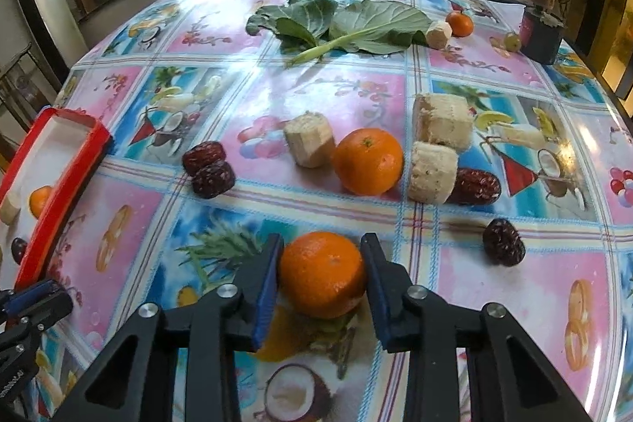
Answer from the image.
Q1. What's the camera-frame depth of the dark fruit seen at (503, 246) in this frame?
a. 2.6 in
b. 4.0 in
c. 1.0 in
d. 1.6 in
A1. b.

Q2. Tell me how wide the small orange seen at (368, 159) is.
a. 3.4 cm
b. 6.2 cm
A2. a.

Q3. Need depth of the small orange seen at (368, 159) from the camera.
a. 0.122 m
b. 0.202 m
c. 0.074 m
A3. a.

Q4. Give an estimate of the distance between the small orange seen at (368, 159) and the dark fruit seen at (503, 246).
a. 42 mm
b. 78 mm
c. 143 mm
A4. b.

